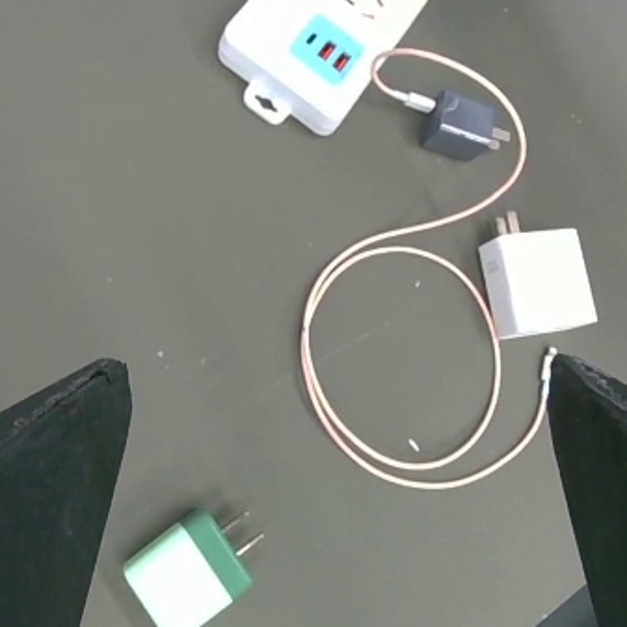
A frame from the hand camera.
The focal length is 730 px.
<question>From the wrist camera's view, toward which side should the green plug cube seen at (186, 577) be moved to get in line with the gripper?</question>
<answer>right</answer>
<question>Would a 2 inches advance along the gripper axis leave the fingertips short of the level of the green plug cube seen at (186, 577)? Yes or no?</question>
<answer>no</answer>
